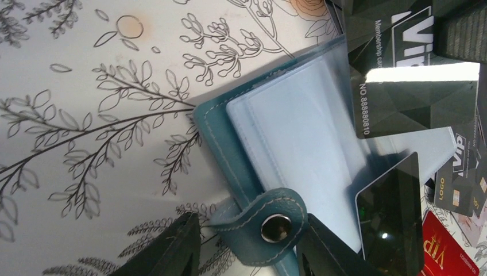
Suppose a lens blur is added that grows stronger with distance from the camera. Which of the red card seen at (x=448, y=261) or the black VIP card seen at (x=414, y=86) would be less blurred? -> the black VIP card
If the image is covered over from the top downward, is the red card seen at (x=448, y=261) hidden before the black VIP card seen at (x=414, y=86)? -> no
